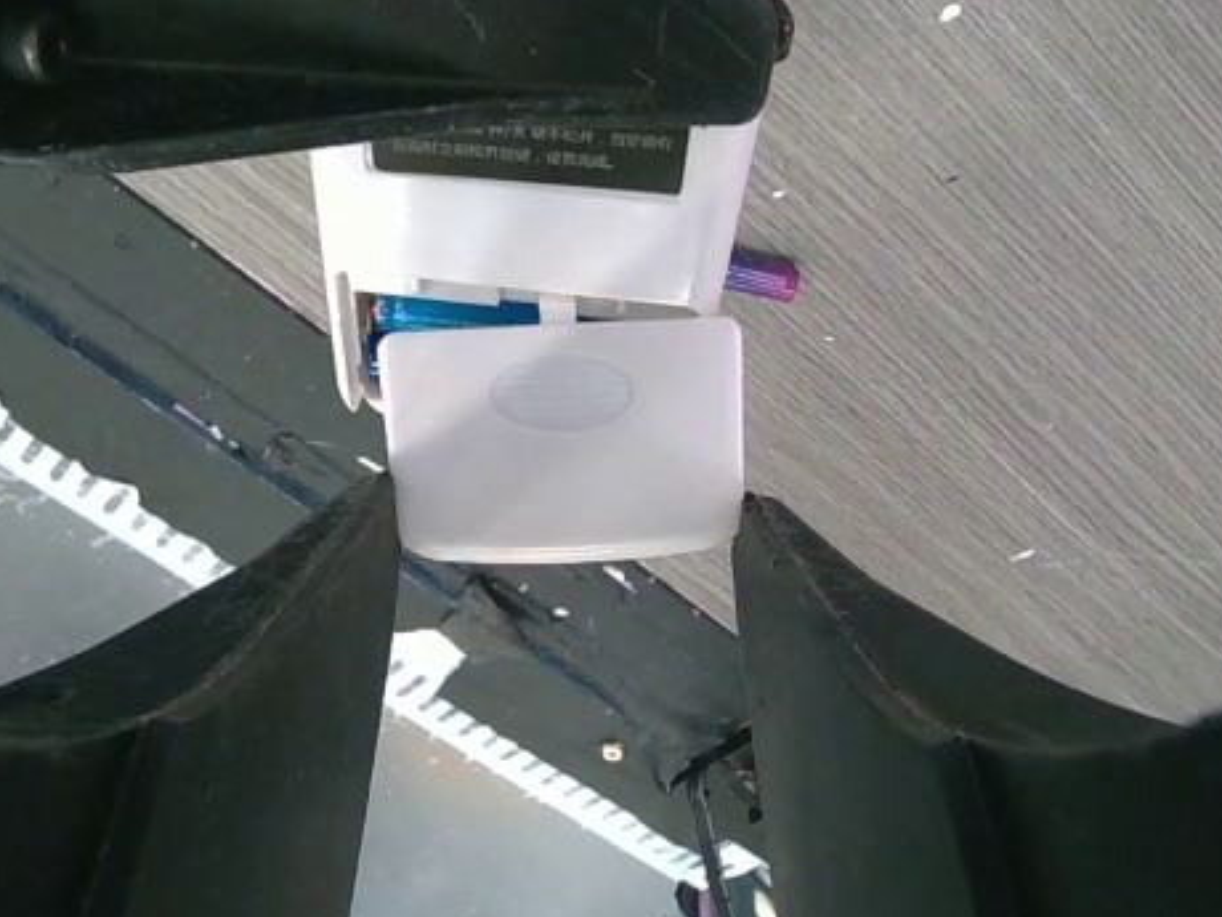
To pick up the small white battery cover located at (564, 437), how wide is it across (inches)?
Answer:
1.9 in.
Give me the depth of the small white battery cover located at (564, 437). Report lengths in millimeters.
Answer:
142 mm.
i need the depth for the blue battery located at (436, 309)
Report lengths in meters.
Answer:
0.139 m.
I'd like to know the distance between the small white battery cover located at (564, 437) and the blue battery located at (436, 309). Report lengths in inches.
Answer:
1.0 in.
